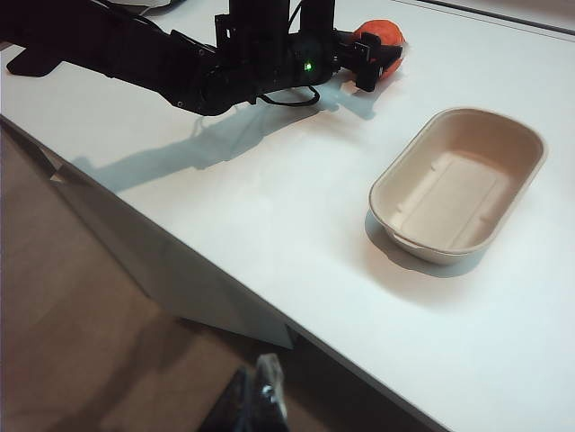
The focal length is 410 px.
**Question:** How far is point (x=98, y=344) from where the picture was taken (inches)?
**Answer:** 46in.

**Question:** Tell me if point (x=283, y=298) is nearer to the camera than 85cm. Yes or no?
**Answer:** Yes.

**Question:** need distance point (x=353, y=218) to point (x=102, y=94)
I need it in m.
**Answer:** 0.44m.

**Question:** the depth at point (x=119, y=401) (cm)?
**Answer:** 107cm.

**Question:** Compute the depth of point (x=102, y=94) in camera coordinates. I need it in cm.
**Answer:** 61cm.

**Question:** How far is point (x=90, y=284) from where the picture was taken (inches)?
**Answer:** 51in.

